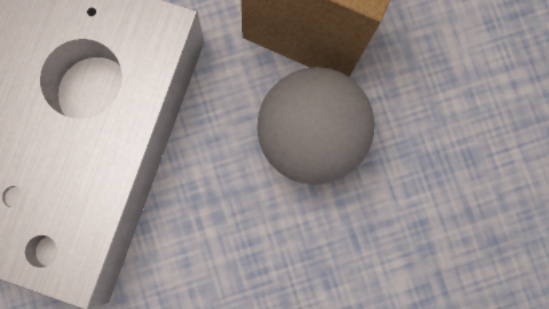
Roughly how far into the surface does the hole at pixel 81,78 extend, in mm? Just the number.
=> 34
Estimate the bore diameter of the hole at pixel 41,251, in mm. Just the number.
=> 19
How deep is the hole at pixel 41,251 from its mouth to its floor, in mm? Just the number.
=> 17
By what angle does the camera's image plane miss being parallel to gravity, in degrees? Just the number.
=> 80
